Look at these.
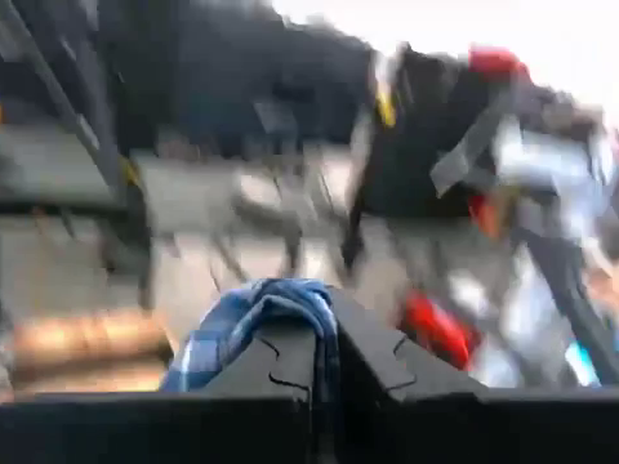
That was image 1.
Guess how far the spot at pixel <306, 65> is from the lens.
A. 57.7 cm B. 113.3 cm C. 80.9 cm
B. 113.3 cm
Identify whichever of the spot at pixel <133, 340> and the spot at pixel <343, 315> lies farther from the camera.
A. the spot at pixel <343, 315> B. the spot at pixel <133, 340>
B. the spot at pixel <133, 340>
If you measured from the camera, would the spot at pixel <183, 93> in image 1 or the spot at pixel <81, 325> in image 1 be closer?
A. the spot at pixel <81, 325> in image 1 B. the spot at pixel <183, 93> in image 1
A. the spot at pixel <81, 325> in image 1
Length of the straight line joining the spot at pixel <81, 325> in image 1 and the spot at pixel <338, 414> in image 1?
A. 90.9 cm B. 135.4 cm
A. 90.9 cm
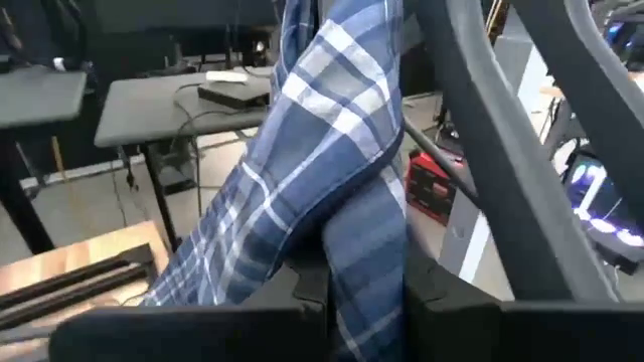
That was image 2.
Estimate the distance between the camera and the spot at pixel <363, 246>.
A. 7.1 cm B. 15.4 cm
A. 7.1 cm
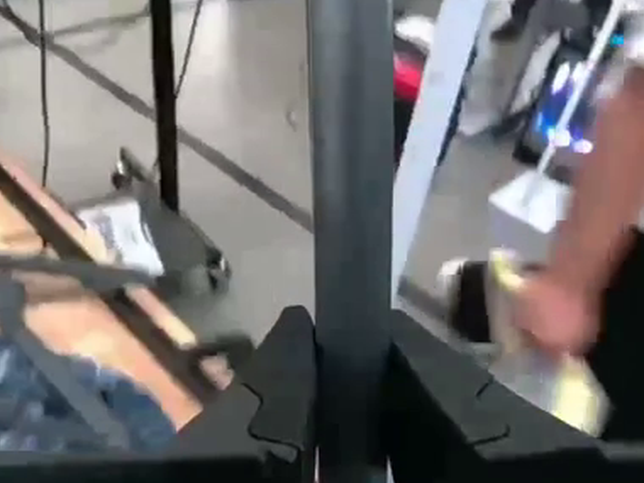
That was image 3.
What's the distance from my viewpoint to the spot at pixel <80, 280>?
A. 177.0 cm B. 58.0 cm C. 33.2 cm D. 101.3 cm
B. 58.0 cm
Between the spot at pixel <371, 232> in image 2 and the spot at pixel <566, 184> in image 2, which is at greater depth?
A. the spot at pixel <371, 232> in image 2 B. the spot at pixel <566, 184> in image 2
B. the spot at pixel <566, 184> in image 2
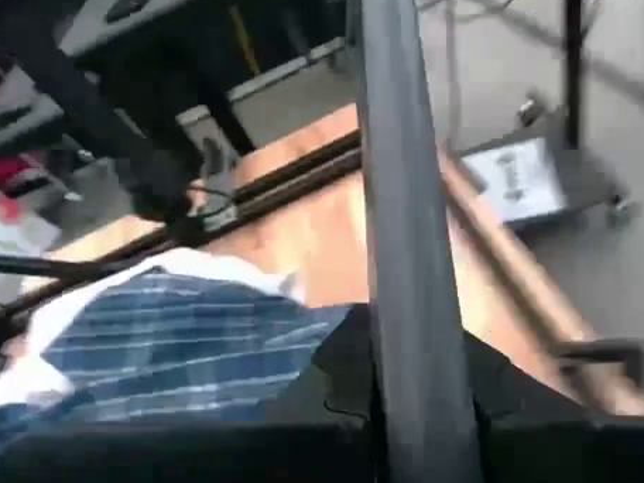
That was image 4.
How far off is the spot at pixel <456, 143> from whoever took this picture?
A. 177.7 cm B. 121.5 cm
A. 177.7 cm
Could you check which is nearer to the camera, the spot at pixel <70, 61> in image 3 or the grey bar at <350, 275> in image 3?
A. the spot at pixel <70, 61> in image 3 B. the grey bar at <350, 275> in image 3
B. the grey bar at <350, 275> in image 3
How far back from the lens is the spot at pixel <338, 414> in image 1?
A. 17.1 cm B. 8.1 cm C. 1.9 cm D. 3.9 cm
B. 8.1 cm
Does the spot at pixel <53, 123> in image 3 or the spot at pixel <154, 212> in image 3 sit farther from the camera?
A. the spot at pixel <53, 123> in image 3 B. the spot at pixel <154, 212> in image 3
A. the spot at pixel <53, 123> in image 3
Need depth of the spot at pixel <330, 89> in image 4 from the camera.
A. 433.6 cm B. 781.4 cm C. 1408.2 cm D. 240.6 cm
D. 240.6 cm
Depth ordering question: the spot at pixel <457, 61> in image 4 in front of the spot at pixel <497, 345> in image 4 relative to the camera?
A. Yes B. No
B. No
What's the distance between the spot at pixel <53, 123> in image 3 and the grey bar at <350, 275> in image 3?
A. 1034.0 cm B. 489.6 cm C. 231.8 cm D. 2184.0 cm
C. 231.8 cm
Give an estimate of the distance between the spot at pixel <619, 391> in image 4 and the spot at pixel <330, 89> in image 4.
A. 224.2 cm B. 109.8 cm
A. 224.2 cm
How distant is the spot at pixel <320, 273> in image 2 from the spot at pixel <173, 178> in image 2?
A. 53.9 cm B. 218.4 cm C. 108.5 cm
B. 218.4 cm
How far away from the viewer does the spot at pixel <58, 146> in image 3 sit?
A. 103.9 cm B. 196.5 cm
B. 196.5 cm
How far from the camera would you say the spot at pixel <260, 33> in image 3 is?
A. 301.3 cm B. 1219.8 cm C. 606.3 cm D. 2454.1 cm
A. 301.3 cm
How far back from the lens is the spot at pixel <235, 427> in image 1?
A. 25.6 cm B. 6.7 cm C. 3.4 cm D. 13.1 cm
C. 3.4 cm
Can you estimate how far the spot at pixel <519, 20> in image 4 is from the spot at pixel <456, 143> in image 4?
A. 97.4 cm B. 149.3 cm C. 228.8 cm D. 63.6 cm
A. 97.4 cm
